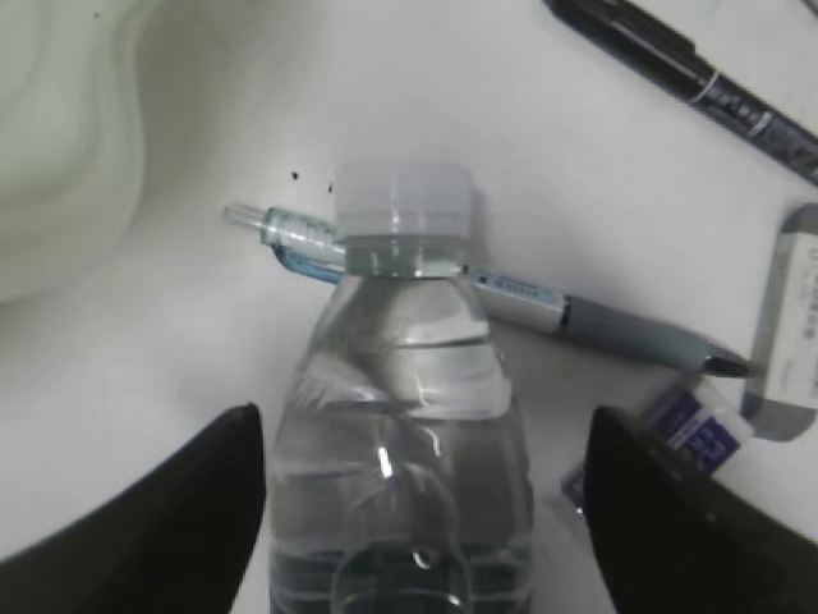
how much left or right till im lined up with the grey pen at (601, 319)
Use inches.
right: 1.9 inches
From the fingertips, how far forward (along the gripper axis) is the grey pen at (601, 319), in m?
about 0.053 meters
